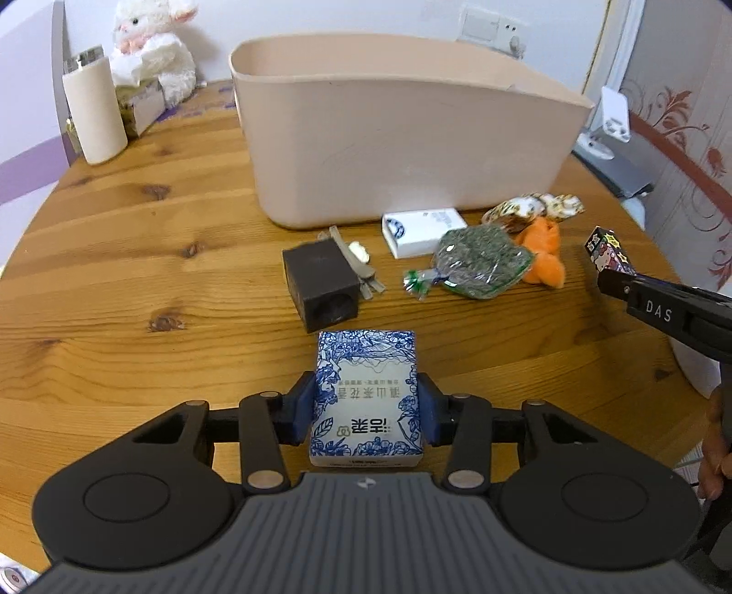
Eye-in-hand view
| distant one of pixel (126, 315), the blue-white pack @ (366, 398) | Pixel (126, 315). |
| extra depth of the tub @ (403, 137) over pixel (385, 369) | 2 inches. |
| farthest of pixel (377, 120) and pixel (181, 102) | Pixel (181, 102). |
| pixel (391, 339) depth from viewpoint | 6 inches. |
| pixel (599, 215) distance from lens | 12 inches. |
